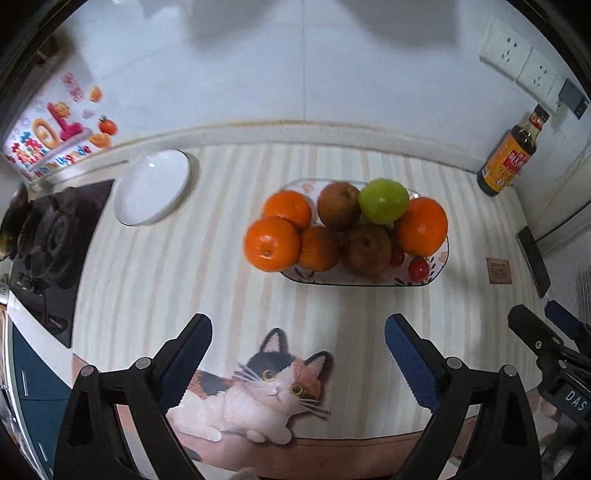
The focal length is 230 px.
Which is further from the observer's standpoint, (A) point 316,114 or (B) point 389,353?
(A) point 316,114

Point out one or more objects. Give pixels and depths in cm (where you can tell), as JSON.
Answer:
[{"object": "black stove", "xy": [55, 240]}, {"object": "sauce bottle", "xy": [507, 158]}, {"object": "dark phone", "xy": [532, 259]}, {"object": "floral oval plate", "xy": [440, 266], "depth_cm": 27.2}, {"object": "green apple", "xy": [383, 201], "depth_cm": 23.4}, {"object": "empty white plate", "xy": [153, 186], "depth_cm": 36.2}]

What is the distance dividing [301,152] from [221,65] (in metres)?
0.215

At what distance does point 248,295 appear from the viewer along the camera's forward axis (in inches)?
11.57

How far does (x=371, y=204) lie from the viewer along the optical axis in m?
0.239

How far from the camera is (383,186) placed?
23.4cm

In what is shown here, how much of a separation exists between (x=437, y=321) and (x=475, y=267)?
0.127 meters

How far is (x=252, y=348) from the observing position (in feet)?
0.877

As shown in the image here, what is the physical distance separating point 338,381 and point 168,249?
1.033 feet

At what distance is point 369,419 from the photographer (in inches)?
8.86

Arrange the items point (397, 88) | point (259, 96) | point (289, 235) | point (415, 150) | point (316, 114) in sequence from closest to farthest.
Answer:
1. point (289, 235)
2. point (397, 88)
3. point (259, 96)
4. point (316, 114)
5. point (415, 150)

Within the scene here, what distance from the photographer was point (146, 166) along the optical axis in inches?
14.58

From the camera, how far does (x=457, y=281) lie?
289 mm

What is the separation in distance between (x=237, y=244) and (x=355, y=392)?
261 mm

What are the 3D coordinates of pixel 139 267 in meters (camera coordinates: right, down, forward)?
(-0.264, 0.028, 0.310)

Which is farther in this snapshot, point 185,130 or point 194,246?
point 185,130

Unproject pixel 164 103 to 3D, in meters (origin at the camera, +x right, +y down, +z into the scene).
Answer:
(-0.245, -0.274, 0.299)

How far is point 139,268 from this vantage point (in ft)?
1.018
